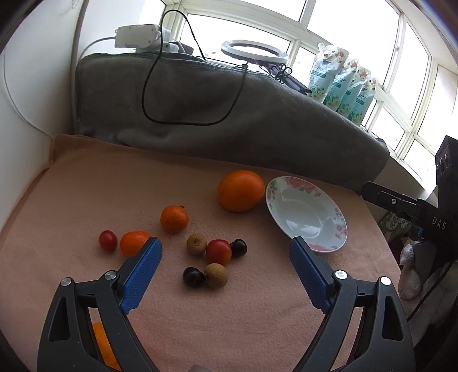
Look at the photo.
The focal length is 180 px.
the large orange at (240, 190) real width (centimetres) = 7.5
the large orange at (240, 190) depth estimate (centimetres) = 25.1
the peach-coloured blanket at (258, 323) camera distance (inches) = 6.0
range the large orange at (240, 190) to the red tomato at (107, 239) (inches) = 7.5
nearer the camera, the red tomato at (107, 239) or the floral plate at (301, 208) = red tomato
